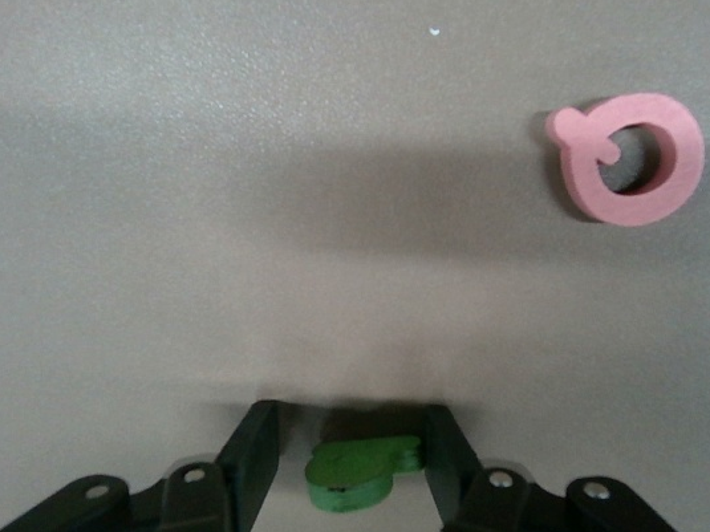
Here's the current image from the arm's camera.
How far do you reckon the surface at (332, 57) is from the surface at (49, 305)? roughly 109 mm
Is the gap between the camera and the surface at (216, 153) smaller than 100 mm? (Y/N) N
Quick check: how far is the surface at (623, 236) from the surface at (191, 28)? It comes to 126 mm.
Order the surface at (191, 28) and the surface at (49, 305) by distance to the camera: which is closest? The surface at (191, 28), by the look of it.
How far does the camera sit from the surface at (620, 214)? I'd say 125 mm.
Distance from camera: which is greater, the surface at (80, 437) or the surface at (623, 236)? The surface at (80, 437) is deeper.
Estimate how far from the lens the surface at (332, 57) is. Depth: 131 mm.
